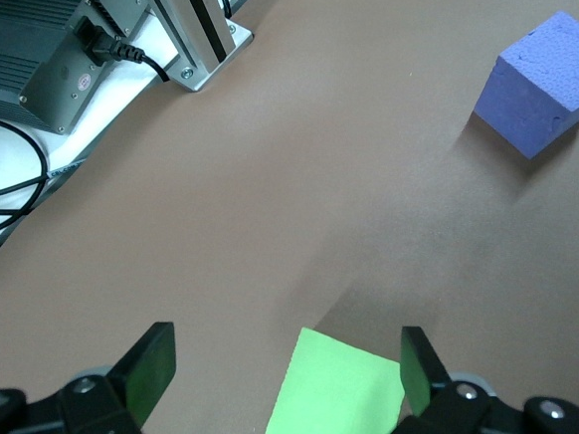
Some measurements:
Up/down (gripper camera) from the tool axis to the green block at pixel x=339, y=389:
down
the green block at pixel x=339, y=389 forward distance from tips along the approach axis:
1.1 inches
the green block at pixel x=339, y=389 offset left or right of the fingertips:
0.9 inches to the right
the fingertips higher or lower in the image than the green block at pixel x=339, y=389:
higher
